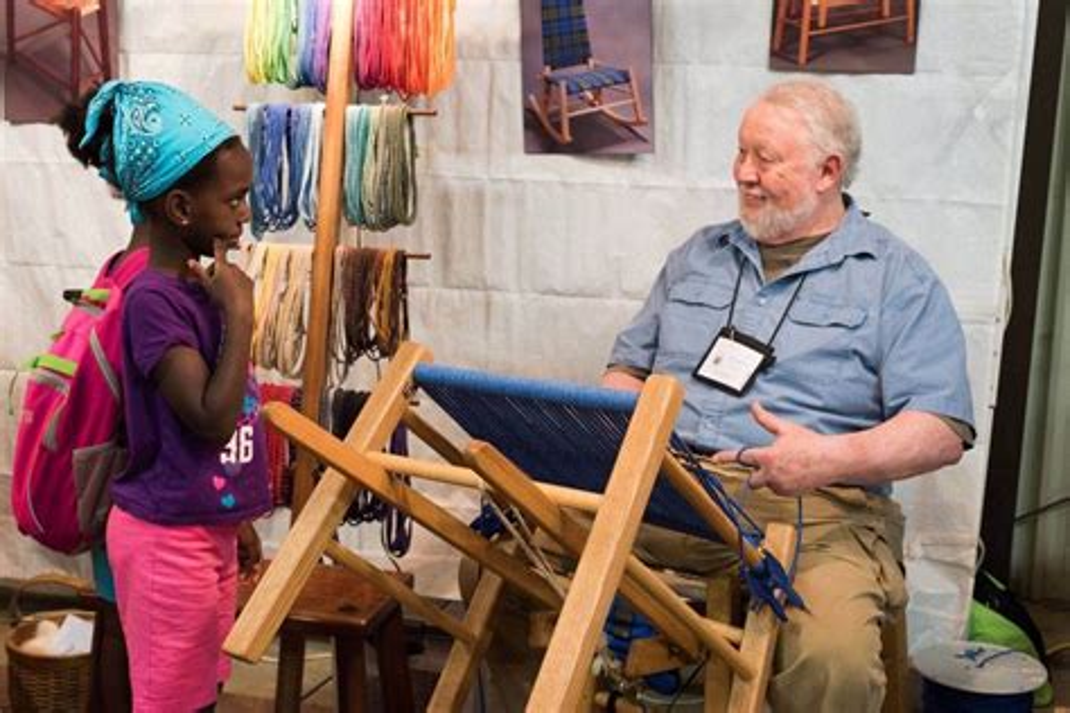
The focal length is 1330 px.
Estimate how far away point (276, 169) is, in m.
2.65
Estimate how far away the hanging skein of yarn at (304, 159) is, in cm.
264.3
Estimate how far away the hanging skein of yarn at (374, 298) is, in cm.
270.9
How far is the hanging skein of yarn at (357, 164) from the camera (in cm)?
260.9
